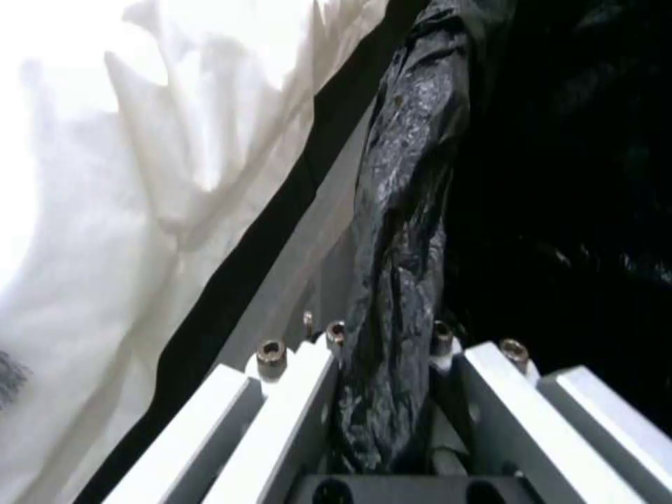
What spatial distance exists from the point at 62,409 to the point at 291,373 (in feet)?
0.75

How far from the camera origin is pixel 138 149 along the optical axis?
0.24 metres

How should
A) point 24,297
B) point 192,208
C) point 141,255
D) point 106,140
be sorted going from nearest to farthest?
1. point 24,297
2. point 106,140
3. point 141,255
4. point 192,208

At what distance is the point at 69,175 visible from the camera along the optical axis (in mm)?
207

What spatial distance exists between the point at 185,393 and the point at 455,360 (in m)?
0.36

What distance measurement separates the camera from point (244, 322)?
0.45m

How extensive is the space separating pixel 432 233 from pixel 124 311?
238mm

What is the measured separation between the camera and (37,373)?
0.20 m

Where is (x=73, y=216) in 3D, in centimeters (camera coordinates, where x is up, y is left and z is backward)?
(1.6, 16.3, -21.0)

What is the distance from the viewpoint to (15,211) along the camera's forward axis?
0.609 feet

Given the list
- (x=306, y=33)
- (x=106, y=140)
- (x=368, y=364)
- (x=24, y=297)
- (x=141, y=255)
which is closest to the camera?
(x=368, y=364)

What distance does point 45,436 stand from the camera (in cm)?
22.0

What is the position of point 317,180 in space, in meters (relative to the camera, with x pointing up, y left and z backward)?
(0.090, 0.030, -0.573)

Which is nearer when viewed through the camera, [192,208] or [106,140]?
[106,140]

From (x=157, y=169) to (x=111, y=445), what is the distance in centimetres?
17.2

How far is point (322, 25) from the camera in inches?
16.52

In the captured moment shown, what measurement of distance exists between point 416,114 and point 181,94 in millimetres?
224

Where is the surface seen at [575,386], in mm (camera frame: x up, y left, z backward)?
(-23, -54, -76)

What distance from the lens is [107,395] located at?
0.26 m

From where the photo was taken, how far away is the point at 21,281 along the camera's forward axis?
0.19 metres

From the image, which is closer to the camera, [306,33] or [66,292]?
[66,292]

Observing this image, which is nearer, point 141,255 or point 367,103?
point 141,255

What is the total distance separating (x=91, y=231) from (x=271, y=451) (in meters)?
0.22
